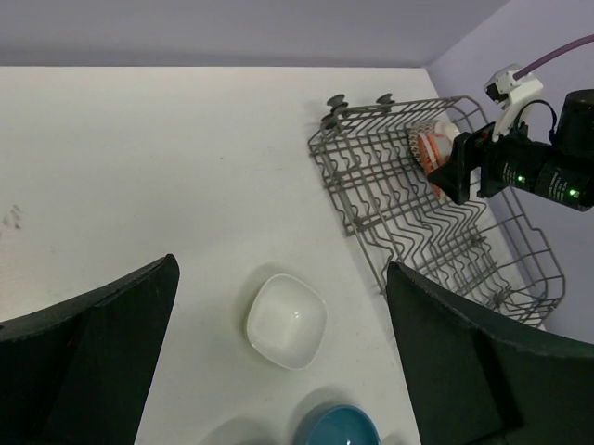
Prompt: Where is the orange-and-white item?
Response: It is in the wire rack, next to the second robot arm's gripper.

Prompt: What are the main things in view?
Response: A wire rack, a white squarish bowl, a round blue object, an orange-and-white item and a second robot arm are in view, along with the camera's own black gripper fingers.

Prompt: How far does the camera sit from point (222, 372)?
Response: 41.7 centimetres.

Prompt: Between the rack at (418, 232) and the white squarish bowl at (286, 321), what's closest to the camera?
Response: The white squarish bowl.

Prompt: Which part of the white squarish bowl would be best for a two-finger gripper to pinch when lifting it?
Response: Rim

Prompt: i need the depth for point (535, 301)
Response: 76.4 centimetres.

Prompt: Quick one: depth of point (347, 261)?
Response: 56.1 centimetres.

